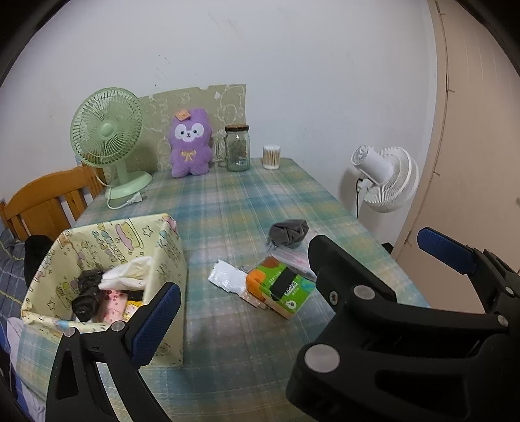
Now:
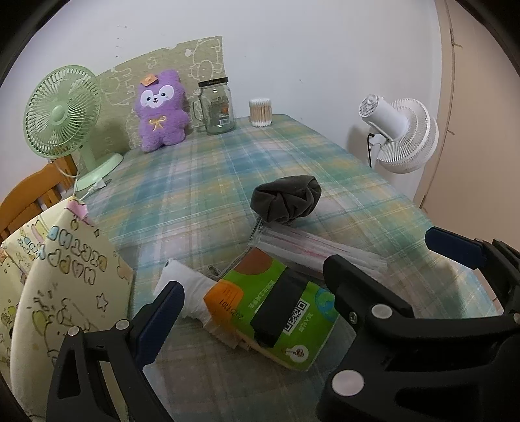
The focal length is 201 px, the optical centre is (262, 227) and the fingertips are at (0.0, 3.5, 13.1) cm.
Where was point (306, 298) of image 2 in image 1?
[295, 281]
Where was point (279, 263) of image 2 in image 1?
[283, 264]
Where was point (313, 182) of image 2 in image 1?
[304, 224]
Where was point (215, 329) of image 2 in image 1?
[247, 296]
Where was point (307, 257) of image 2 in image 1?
[297, 263]
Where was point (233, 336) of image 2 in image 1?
[258, 298]
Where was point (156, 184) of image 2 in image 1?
[192, 209]
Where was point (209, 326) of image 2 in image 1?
[243, 295]
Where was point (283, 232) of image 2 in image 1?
[285, 250]
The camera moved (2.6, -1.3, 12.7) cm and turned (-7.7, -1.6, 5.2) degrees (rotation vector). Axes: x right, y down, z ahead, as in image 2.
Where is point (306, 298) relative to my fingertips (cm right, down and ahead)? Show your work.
In image 1: (295, 281)
Lens distortion: small
With the camera's turn undone = (295, 281) rotated by (7.7, 1.6, -5.2) degrees = (303, 250)
Shift in y = 250 - 298 = -48 px
Pixels from centre = 250 - 227 = 23 px
Depth = (focal length * move down - pixels from centre * move ahead) / shift = (201 * (-1.3) - 23 * 12.7) / (-48) = (-261.3 - 292.1) / (-48) = -553.4 / (-48) = 11.5 cm
Right of the camera ~ 2.7 cm
Down from the camera ~ 4.4 cm
Offset = (right, down, depth) - fingertips = (2.7, 4.4, 11.5) - (0.0, 3.5, 13.1) = (2.7, 0.9, -1.6) cm
Is that point where the fingertips would close? maybe
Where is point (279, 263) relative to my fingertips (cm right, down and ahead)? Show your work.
In image 1: (283, 264)
Lens distortion: small
With the camera's turn undone = (283, 264) rotated by (7.7, 1.6, -5.2) degrees = (290, 234)
Shift in y = 234 - 263 = -29 px
Pixels from centre = 234 - 227 = 7 px
Depth = (focal length * move down - pixels from centre * move ahead) / shift = (201 * (-1.3) - 7 * 12.7) / (-29) = (-261.3 - 88.9) / (-29) = -350.2 / (-29) = 12.1 cm
Right of the camera = (x - centre x) * depth / focal length = (279 - 262) * 12.1 / 201 = 1.0 cm
Down from the camera = (y - centre y) * depth / focal length = (263 - 227) * 12.1 / 201 = 2.2 cm
Offset = (right, down, depth) - fingertips = (1.0, 2.2, 12.1) - (0.0, 3.5, 13.1) = (1.0, -1.3, -1.0) cm
Is that point where the fingertips would close? maybe
